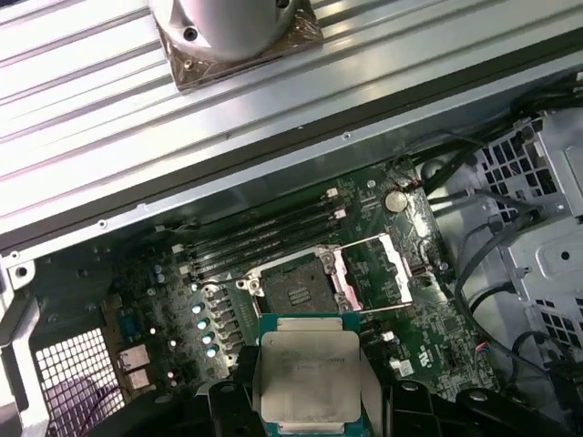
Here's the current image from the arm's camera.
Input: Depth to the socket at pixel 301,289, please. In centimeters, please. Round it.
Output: Approximately 33 cm.
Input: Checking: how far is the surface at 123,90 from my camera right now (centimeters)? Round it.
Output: About 37 cm.
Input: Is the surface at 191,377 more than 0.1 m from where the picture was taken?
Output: Yes
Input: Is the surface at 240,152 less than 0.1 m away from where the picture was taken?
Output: No
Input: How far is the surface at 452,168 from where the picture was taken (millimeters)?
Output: 345 mm from the camera.
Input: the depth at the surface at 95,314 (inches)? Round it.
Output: Looks like 12 in.
